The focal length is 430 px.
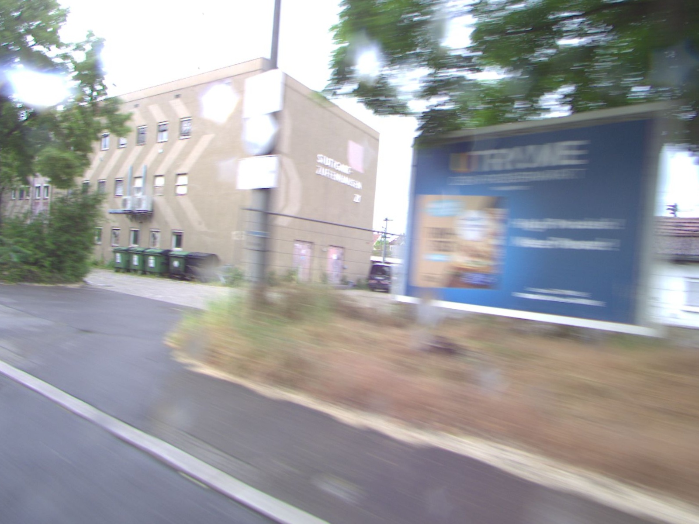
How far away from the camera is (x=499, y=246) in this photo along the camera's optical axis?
6.64 m

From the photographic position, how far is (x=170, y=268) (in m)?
22.5

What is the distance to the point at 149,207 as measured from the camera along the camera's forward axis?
24.8 m

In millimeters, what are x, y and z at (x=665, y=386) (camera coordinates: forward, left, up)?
(4220, -3095, -1176)

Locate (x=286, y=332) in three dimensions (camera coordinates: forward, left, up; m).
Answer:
(5.64, 0.83, -0.90)

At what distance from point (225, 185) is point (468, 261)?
17461mm

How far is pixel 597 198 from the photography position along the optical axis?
5826mm

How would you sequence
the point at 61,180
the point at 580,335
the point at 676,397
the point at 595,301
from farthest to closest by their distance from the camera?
1. the point at 61,180
2. the point at 580,335
3. the point at 595,301
4. the point at 676,397

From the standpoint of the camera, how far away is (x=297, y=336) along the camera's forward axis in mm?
5631

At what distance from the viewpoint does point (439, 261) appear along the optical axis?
7.25 meters

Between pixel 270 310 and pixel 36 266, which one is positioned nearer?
pixel 270 310

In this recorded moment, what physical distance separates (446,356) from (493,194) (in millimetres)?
2784

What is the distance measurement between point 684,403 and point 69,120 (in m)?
16.9

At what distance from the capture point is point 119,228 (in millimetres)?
27156

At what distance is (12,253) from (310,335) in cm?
1160

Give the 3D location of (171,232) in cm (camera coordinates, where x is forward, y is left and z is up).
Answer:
(2416, 995, 162)

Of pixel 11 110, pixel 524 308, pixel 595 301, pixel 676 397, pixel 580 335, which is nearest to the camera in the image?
pixel 676 397

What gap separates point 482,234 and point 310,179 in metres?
18.8

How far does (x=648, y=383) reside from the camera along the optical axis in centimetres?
432

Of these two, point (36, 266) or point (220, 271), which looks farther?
point (220, 271)

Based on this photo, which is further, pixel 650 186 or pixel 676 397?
pixel 650 186

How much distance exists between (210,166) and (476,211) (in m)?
18.7

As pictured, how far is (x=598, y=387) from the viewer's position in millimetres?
4286
